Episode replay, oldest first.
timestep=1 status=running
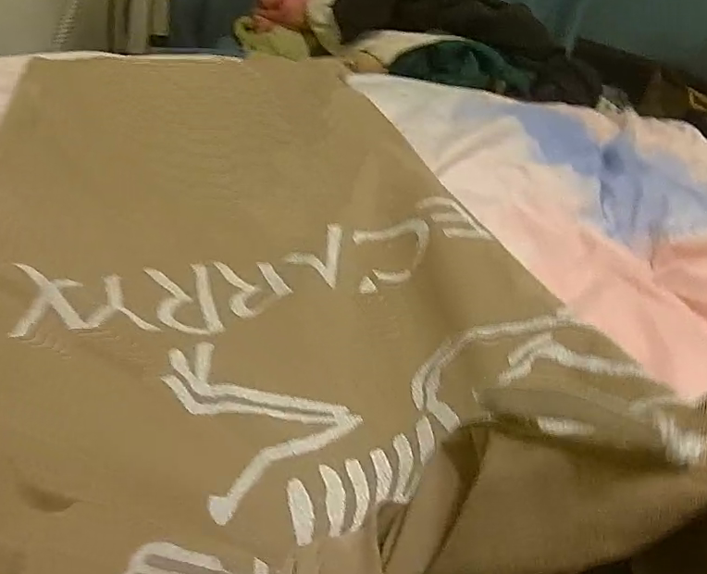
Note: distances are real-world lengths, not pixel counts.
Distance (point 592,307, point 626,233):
5.7 inches.
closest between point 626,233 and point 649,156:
Point 626,233.
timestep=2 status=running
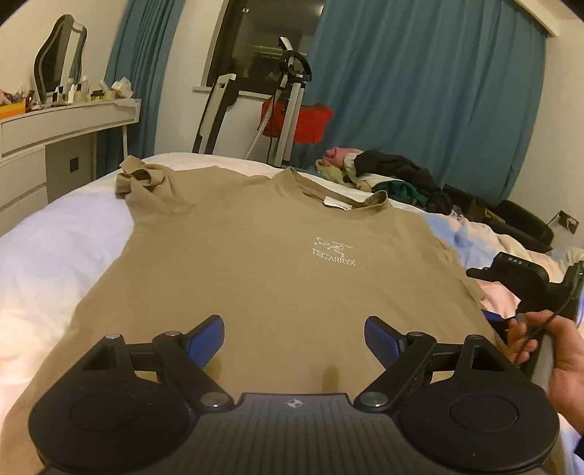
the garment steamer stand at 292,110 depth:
44.7 inches.
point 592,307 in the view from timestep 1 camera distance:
17.4 inches.
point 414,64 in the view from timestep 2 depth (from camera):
52.9 inches.
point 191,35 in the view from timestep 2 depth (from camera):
56.9 inches.
